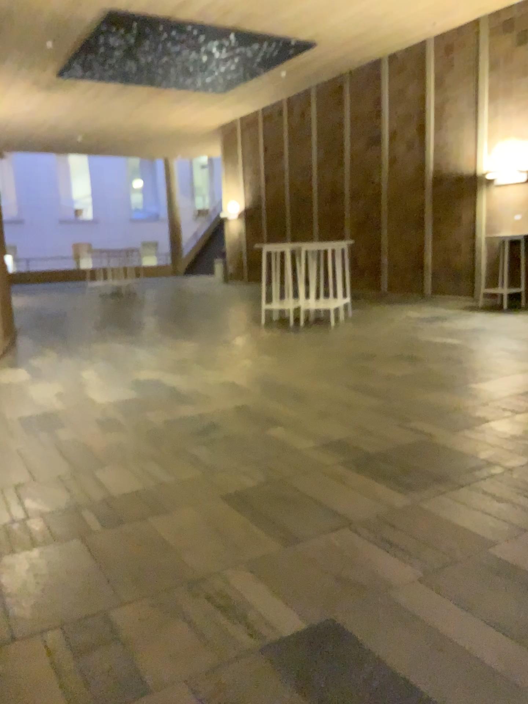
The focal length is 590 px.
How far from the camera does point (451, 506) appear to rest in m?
2.67

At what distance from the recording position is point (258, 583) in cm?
212

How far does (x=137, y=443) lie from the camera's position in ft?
12.2

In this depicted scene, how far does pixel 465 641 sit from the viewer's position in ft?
5.77

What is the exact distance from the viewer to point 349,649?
5.72 feet

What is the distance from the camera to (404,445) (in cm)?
344

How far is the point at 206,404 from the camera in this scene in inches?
177

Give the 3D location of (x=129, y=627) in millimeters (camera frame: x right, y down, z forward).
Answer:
(-430, 910, 1902)

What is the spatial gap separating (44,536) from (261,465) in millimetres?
1199

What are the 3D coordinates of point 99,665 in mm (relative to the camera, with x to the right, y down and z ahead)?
(-479, 940, 1729)

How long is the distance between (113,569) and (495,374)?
11.9 feet

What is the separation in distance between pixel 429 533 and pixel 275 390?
8.05ft

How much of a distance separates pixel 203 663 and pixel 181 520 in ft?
3.07

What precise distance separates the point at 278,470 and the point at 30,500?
4.11 ft

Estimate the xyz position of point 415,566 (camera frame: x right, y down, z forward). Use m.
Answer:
(0.56, 0.82, 2.19)

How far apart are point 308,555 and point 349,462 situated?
1.01 meters

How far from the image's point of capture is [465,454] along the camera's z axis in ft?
10.7

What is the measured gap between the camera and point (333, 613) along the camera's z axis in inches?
75.7
